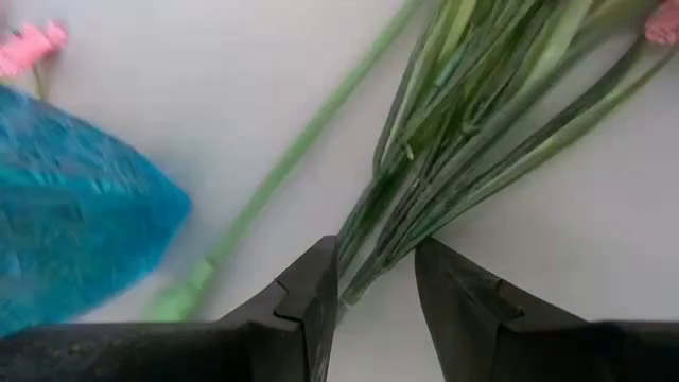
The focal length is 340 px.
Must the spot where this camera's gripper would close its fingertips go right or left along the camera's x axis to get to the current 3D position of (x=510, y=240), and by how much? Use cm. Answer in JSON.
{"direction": "right", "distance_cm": 3.9}

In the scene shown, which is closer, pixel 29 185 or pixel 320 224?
pixel 29 185

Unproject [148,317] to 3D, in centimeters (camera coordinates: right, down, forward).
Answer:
(-8.6, 5.5, 14.9)

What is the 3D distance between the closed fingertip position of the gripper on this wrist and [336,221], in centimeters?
2.0

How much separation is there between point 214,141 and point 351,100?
6.1 centimetres

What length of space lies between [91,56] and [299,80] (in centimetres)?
12.2

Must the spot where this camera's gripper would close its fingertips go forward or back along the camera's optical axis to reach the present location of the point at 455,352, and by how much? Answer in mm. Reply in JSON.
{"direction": "back", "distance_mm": 33}

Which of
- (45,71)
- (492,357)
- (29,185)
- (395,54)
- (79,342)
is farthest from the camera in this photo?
(45,71)

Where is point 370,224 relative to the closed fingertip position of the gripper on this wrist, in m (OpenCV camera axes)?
(-0.001, -0.008, 0.008)

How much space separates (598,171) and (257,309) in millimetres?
96

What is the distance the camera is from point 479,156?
10.4 cm

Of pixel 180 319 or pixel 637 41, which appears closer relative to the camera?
pixel 637 41

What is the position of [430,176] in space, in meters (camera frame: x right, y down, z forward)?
(0.027, -0.005, 0.108)

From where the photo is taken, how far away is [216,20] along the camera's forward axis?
0.145m

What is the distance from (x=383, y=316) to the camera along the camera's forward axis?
0.114 meters

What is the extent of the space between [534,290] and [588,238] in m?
0.021

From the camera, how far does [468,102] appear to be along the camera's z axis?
0.105m

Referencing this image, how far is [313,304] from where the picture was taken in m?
0.066

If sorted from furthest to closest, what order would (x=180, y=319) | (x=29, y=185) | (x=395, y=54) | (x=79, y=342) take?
(x=180, y=319) → (x=395, y=54) → (x=29, y=185) → (x=79, y=342)

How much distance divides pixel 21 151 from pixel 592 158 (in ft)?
0.496

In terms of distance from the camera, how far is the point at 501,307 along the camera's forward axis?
0.205 feet

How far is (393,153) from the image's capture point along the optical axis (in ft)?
0.374

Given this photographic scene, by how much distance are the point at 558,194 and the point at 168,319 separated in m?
0.152

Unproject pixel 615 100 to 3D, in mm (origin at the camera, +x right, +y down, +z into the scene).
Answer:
(75, -25, 94)

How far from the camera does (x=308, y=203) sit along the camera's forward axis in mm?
126

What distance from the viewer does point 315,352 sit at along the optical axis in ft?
0.230
